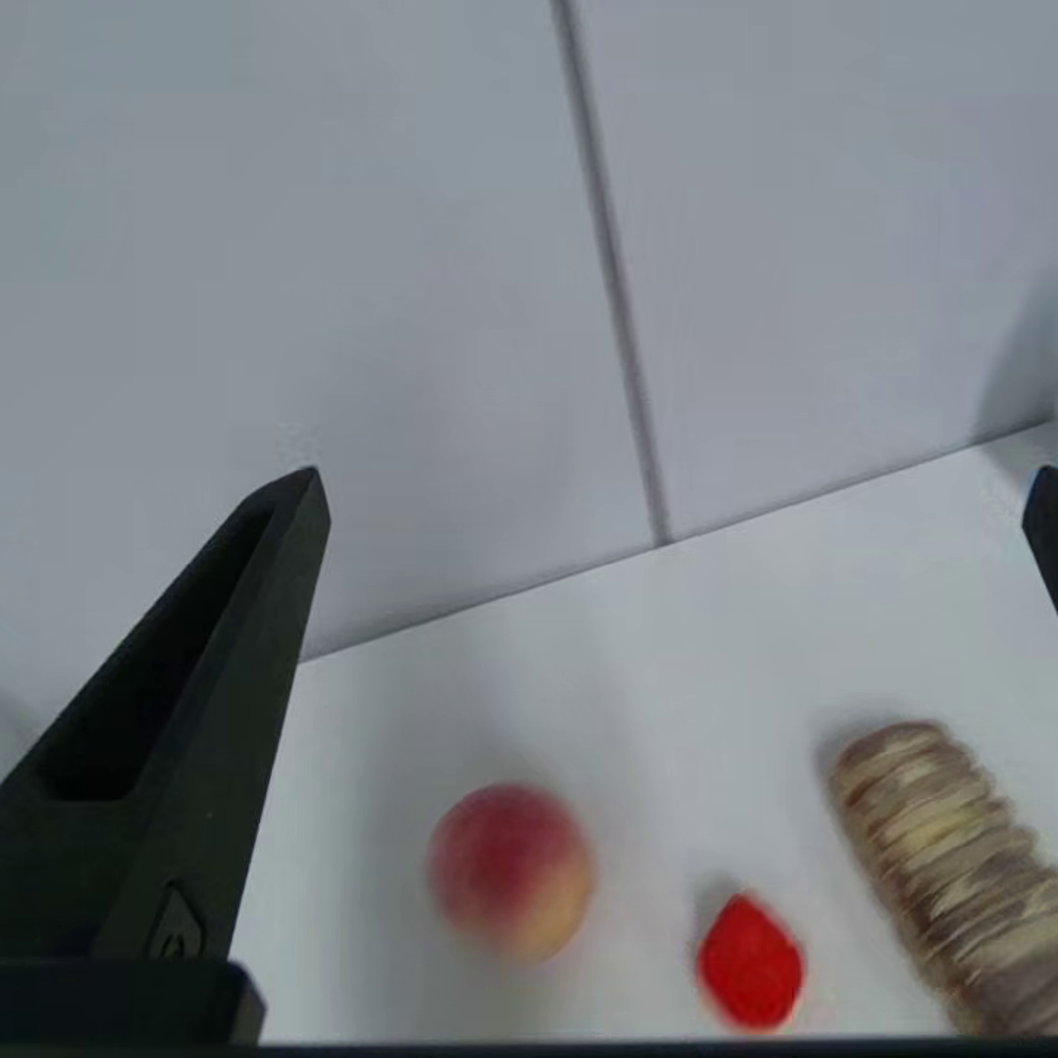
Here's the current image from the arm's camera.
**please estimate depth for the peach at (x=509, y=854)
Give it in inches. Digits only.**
15.9

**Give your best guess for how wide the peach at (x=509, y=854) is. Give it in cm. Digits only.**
7.4

